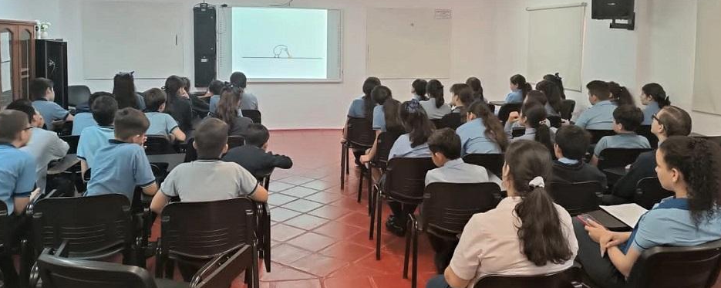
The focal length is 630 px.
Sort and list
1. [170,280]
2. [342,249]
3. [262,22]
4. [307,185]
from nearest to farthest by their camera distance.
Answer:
[170,280] < [342,249] < [307,185] < [262,22]

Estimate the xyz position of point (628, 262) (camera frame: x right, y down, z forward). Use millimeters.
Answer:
(996, 439, 2363)

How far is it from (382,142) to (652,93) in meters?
2.78

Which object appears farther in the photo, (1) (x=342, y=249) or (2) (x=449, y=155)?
(1) (x=342, y=249)

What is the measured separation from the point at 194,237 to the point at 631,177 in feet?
8.09

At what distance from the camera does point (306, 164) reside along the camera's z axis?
723cm

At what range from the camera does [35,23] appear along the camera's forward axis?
6.99 m

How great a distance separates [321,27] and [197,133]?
23.0 ft

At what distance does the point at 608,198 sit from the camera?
3770mm

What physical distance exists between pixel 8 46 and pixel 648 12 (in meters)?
6.52

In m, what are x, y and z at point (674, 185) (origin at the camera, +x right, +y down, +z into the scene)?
(1.15, 0.15, 2.33)

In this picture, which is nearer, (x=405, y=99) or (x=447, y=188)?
(x=447, y=188)

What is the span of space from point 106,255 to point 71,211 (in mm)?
270

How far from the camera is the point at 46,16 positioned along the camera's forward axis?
850 centimetres

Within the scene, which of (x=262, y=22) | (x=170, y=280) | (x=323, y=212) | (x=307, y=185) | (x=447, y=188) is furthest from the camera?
(x=262, y=22)

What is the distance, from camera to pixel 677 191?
91.4 inches

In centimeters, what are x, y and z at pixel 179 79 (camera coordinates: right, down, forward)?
(-179, -63, 618)

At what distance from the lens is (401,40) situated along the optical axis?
9940mm

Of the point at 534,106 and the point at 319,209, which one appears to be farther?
the point at 319,209

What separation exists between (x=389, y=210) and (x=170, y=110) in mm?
2213

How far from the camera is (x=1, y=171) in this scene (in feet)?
9.78

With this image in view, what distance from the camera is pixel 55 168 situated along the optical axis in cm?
391

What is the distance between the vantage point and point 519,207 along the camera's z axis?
6.76ft
